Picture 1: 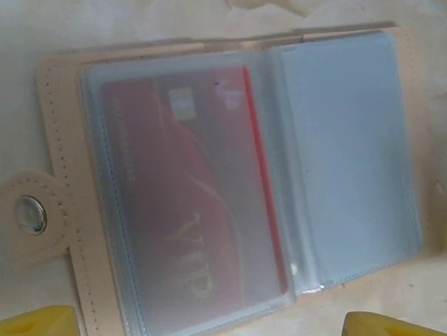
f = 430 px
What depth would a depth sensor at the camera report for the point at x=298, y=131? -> 16.3 centimetres
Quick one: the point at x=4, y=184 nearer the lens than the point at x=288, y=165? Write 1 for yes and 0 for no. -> 1
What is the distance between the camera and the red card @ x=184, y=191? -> 14.5 centimetres
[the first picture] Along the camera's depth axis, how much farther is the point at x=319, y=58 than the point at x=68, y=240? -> 3.4 centimetres
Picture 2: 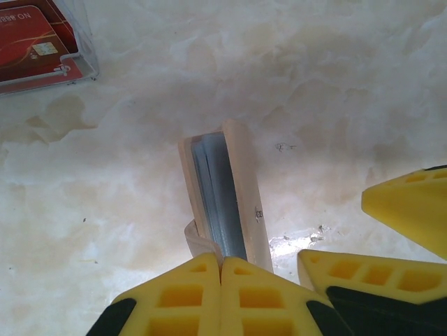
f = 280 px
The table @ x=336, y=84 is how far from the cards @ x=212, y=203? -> 14.1 centimetres
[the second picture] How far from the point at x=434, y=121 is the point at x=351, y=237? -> 11.6 centimetres
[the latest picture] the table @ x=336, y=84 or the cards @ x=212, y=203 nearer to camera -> The cards
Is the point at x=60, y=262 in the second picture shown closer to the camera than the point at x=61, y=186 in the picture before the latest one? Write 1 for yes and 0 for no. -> 0
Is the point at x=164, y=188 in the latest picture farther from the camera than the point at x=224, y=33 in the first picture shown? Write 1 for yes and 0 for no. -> 1
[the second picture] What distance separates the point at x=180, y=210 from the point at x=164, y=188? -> 2.0 centimetres
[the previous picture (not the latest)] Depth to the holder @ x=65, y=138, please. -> 13.5 centimetres
